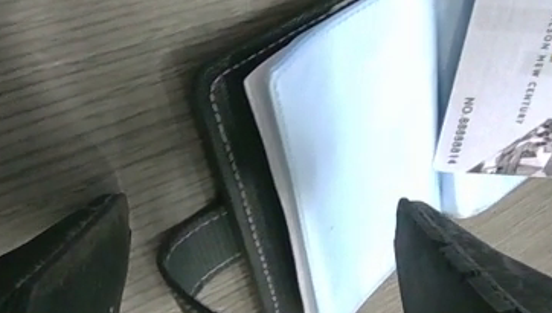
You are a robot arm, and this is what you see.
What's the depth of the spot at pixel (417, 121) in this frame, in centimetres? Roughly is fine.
19 centimetres or so.
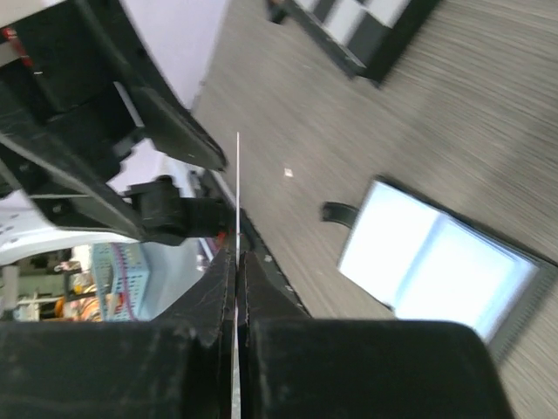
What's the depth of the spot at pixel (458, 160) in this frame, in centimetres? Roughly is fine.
31 centimetres or so.
